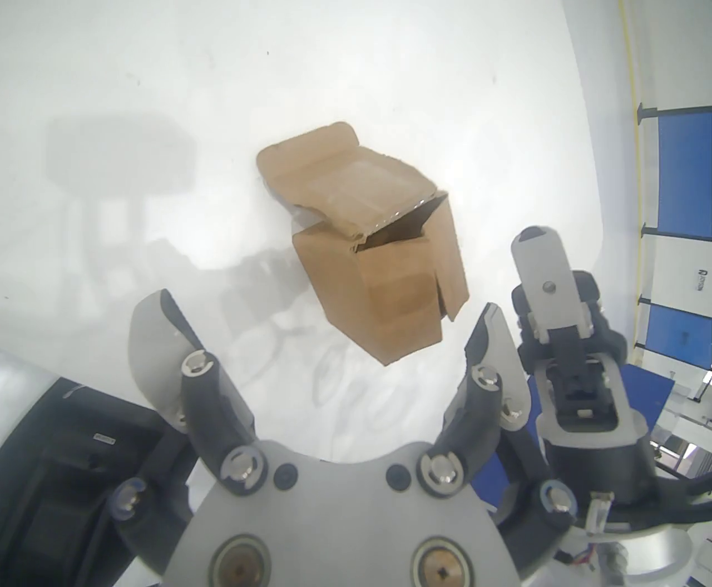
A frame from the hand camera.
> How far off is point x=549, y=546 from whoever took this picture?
0.057 m
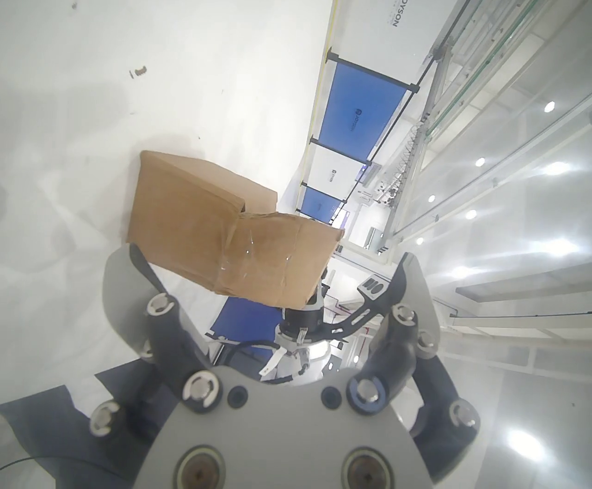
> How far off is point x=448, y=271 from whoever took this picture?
4.872 m
